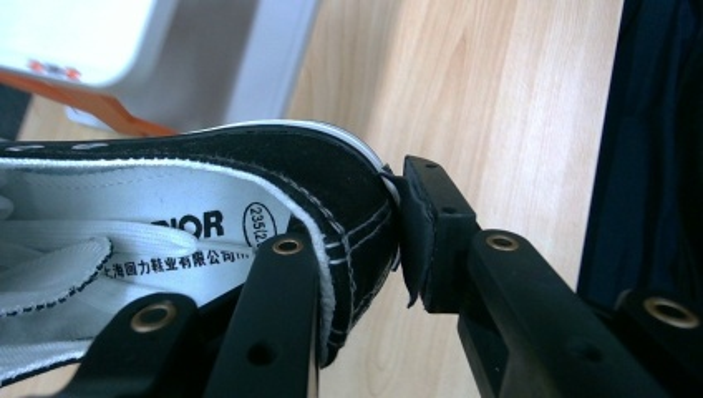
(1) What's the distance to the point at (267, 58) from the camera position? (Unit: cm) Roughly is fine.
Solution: About 36 cm.
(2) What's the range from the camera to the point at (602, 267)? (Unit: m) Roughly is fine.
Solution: About 0.31 m.
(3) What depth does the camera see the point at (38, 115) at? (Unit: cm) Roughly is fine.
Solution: About 42 cm.
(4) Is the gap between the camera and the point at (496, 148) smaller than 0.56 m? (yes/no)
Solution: Yes.
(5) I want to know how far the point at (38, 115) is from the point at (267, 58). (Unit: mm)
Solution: About 295 mm.
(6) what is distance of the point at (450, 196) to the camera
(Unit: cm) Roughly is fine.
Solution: About 9 cm.
